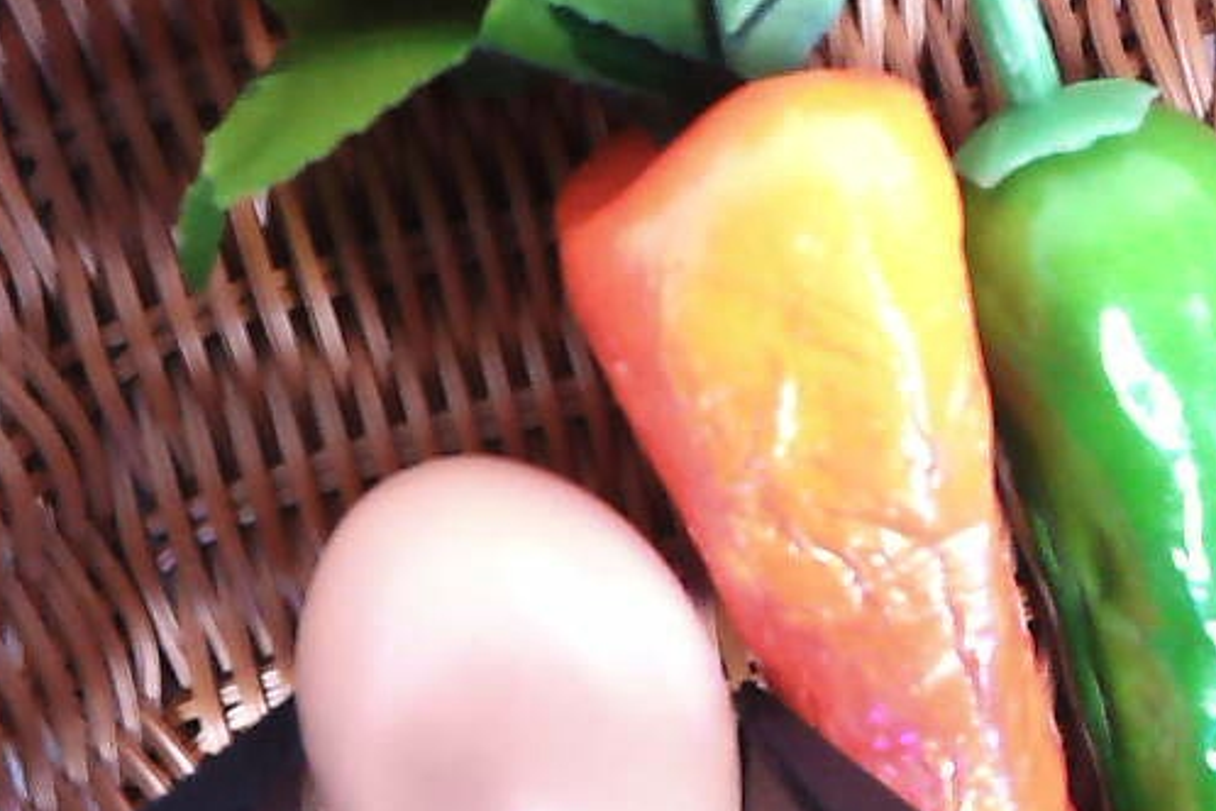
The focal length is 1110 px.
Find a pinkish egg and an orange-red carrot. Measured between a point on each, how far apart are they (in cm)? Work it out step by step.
Pinkish egg: at (518, 726), depth ≈ 9.7 cm
Orange-red carrot: at (831, 475), depth ≈ 10.4 cm
Offset across the image ≈ 3.6 cm
Depth offset = 10.4 - 9.7 = 0.7 cm
Total distance = sqrt(offset across the image^2 + depth offset^2) = sqrt(3.6^2 + 0.7^2) = 3.7 cm
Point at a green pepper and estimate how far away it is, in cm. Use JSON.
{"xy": [1158, 501], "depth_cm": 11.3}
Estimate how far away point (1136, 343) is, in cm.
10.7
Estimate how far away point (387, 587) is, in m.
0.10
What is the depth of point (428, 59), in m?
0.09
